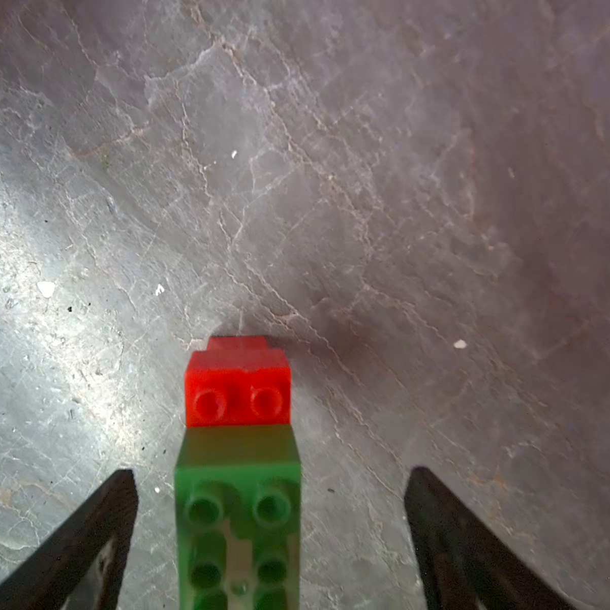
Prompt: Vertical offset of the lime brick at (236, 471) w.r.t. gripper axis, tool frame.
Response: Moving 0.6 in up aligns it.

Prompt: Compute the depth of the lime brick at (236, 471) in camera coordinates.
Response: Approximately 3.3 in.

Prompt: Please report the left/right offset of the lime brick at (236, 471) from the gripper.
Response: Roughly 0.3 in left.

